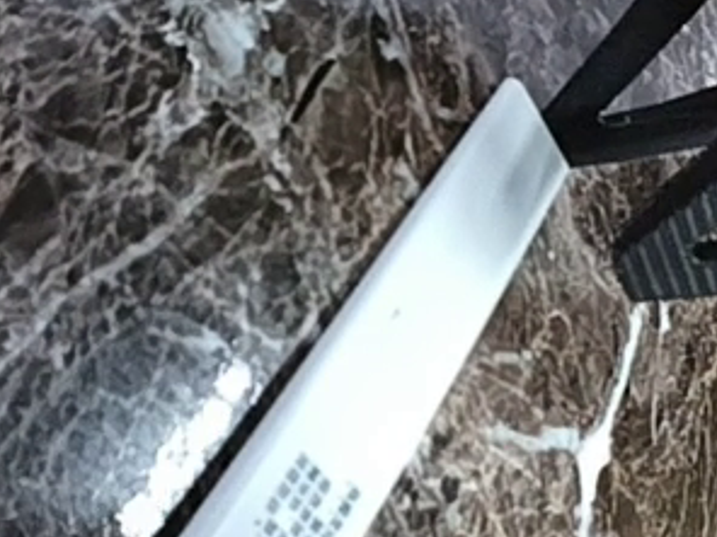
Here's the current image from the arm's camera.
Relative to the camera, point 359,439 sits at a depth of 14 cm.
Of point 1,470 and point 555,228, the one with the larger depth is point 555,228.
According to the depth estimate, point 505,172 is 18 cm from the camera.
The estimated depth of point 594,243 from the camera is 21 cm.
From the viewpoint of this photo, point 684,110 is 19 cm away.
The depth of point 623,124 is 19 cm.
